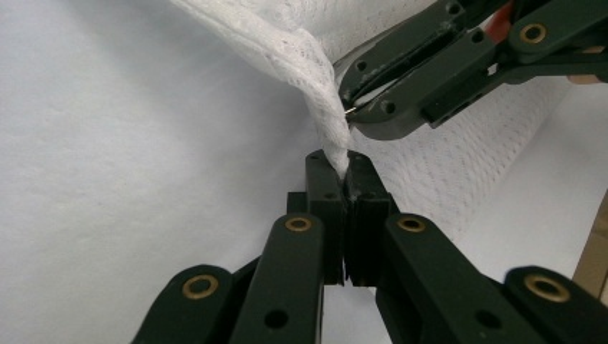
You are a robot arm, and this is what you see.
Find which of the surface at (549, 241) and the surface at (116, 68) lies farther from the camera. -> The surface at (549, 241).
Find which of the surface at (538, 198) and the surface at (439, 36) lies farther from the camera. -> The surface at (538, 198).
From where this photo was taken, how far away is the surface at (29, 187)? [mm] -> Approximately 90 millimetres.
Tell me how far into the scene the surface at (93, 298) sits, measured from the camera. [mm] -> Approximately 90 millimetres.
